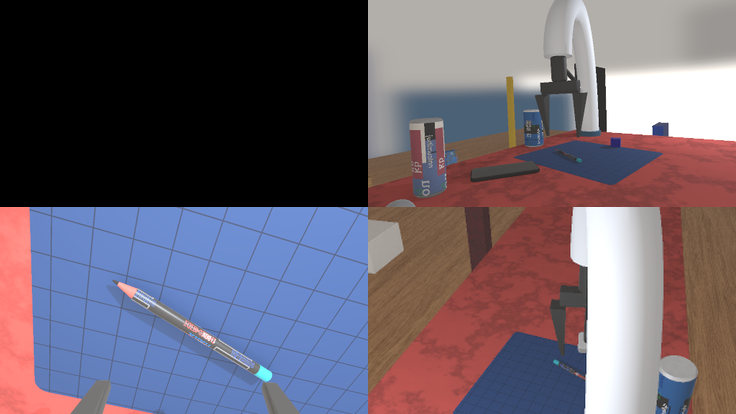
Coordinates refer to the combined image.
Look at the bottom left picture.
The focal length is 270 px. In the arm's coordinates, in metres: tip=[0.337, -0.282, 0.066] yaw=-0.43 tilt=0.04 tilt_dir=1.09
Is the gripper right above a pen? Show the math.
Pen: pixel (194, 330)
Going straight down, the gripper lands at: (186, 332)
Error right in the image ≈ 0.006 m
Error up in the image ≈ 0.007 m
Image right, in the arm's axes = (cos(yaw), sin(yaw)) = (cos(-0.43), sin(-0.43)) = (0.909, -0.417)
Image up, in the arm's axes = (-sin(yaw), cos(yaw)) = (0.417, 0.909)
Move = error right * image right + error up * image up = 0.006 * (0.909, -0.417) + 0.007 * (0.417, 0.909) = (0.008, 0.004) m
Goal = tip + move = (0.337, -0.282) + (0.008, 0.004) = (0.345, -0.278) m
Distance to move = sqrt(0.008^2 + 0.004^2) = 0.009 m
Lined up (within 0.02 m)? 0.009 < 0.02, so yes
